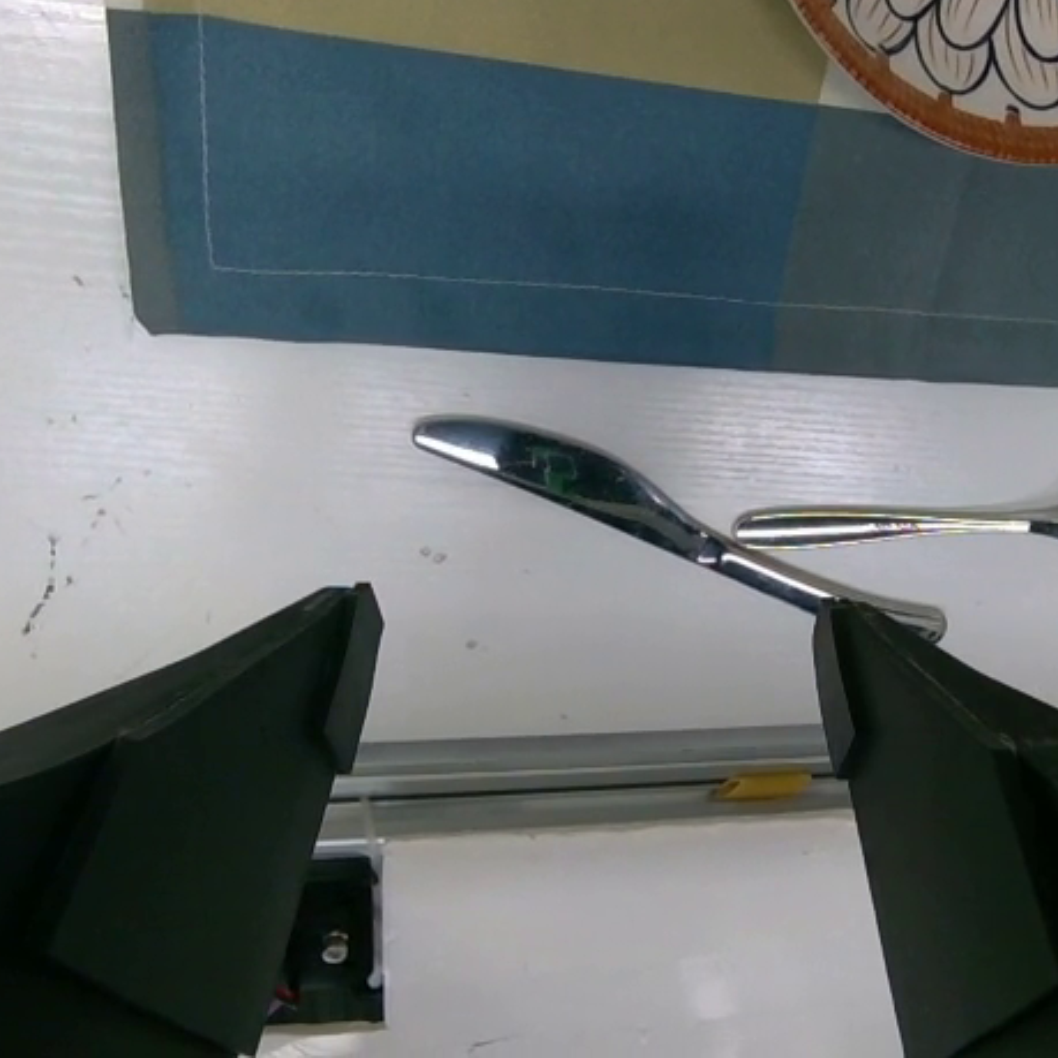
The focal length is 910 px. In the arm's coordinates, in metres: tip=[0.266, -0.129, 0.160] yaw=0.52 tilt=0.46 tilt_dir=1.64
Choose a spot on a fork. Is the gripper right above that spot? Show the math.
Fork: at (971, 519)
Going straight down, the gripper lands at: (509, 353)
Offset right in the image ≈ 0.173 m
Offset up in the image ≈ -0.075 m
Image right, in the arm's axes = (cos(yaw), sin(yaw)) = (cos(0.52), sin(0.52)) = (0.868, 0.497)
Image up, in the arm's axes = (-sin(yaw), cos(yaw)) = (-0.497, 0.868)
Move = offset right × image right + offset up × image up = 0.173 × (0.868, 0.497) + (-0.075) × (-0.497, 0.868) = (0.187, 0.021) m
Target = tip + move = (0.266, -0.129) + (0.187, 0.021) = (0.453, -0.108) m
Length of the move = √(0.187² + 0.021²) = 0.188 m
Lined up (within 0.02 m)? 0.188 ≥ 0.02, so no
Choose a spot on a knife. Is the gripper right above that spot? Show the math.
Knife: at (605, 494)
Going straight down, the gripper lands at: (509, 353)
Offset right in the image ≈ 0.030 m
Offset up in the image ≈ -0.051 m
Image right, in the arm's axes = (cos(yaw), sin(yaw)) = (cos(0.52), sin(0.52)) = (0.868, 0.497)
Image up, in the arm's axes = (-sin(yaw), cos(yaw)) = (-0.497, 0.868)
Move = offset right × image right + offset up × image up = 0.030 × (0.868, 0.497) + (-0.051) × (-0.497, 0.868) = (0.051, -0.029) m
Target = tip + move = (0.266, -0.129) + (0.051, -0.029) = (0.317, -0.158) m
Length of the move = √(0.051² + (-0.029)²) = 0.059 m
Lined up (within 0.02 m)? 0.059 ≥ 0.02, so no
